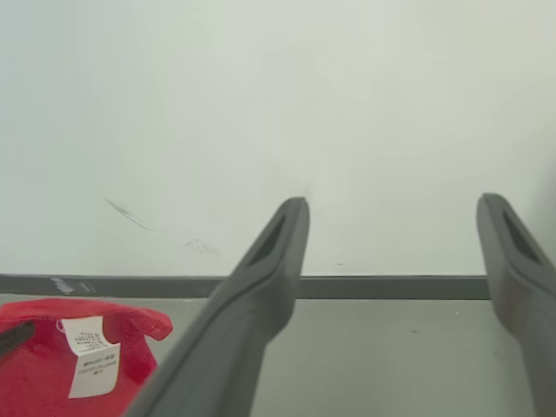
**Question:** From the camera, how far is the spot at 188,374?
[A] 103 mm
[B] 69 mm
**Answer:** [B]

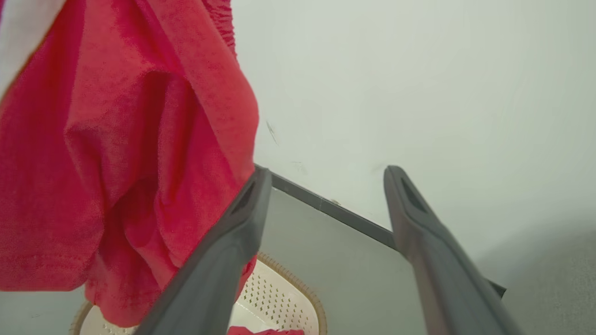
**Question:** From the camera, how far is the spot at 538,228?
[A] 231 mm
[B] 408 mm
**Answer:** [B]

